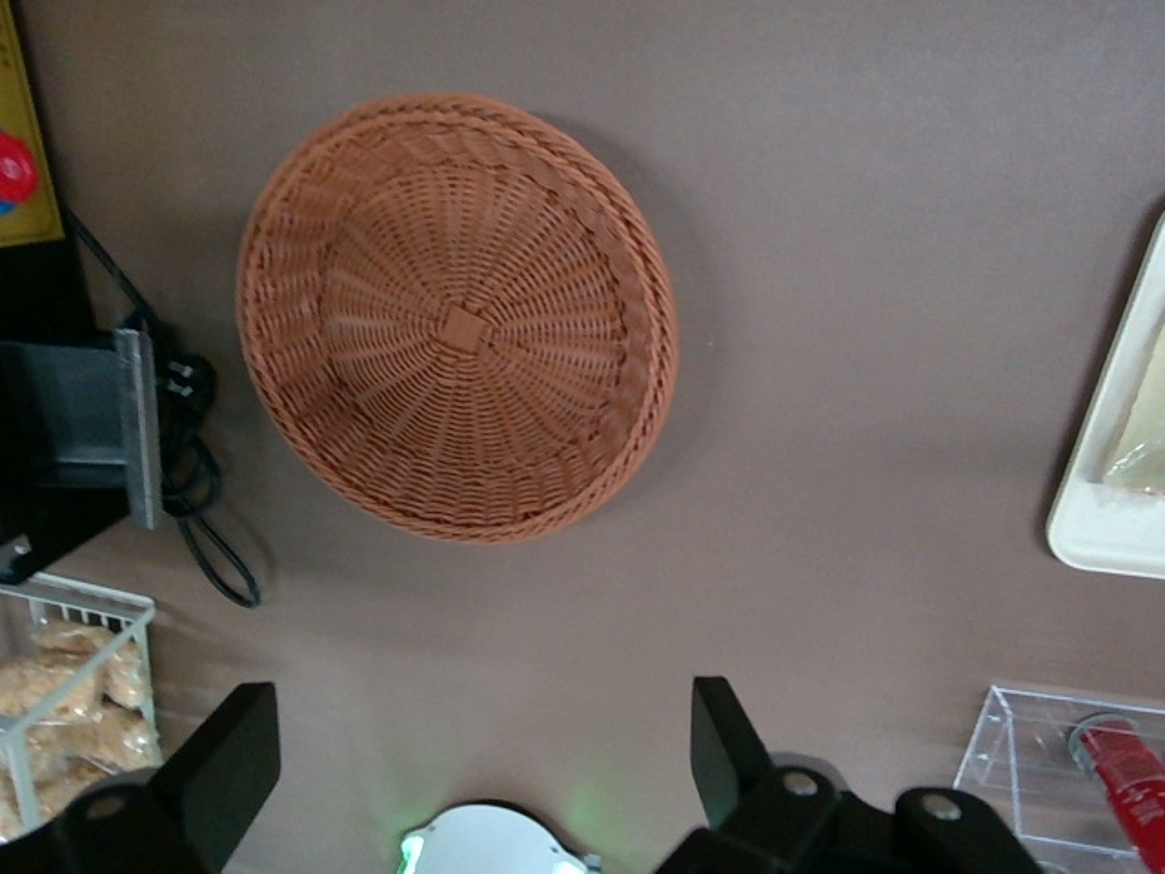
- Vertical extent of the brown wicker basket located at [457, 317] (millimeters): 57
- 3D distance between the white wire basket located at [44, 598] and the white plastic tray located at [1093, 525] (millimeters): 859
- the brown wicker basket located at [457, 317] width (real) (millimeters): 287
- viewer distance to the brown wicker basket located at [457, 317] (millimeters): 490
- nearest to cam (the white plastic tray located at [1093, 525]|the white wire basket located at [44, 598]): white plastic tray
